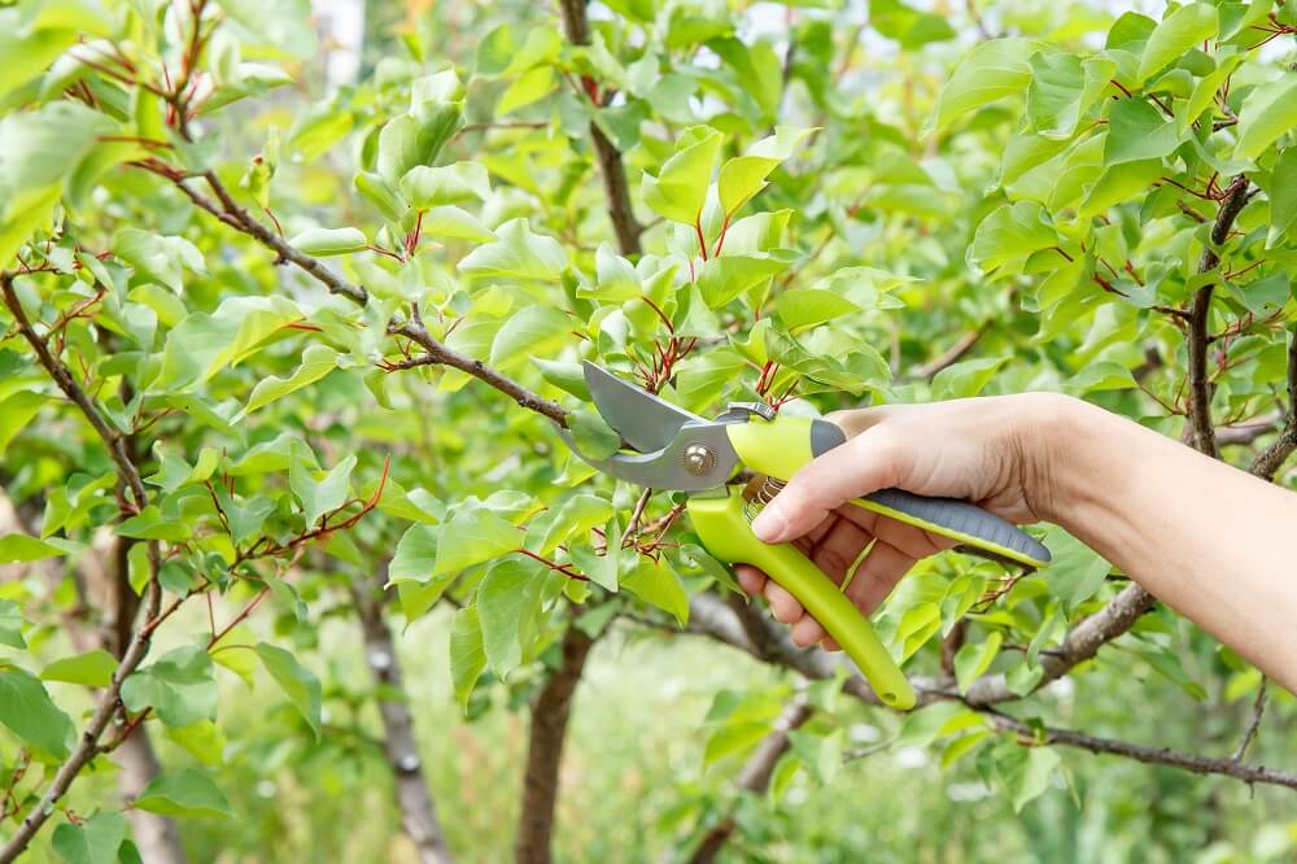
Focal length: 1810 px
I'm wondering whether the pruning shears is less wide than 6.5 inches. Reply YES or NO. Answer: YES
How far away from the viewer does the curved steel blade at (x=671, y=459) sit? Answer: 29.4 inches
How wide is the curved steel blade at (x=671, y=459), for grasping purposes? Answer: 0.9 inches
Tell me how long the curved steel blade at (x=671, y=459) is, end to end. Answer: 2.7 inches
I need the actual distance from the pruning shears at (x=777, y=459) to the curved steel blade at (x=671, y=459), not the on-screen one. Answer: 1.8 inches
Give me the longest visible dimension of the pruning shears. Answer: 8.0 inches
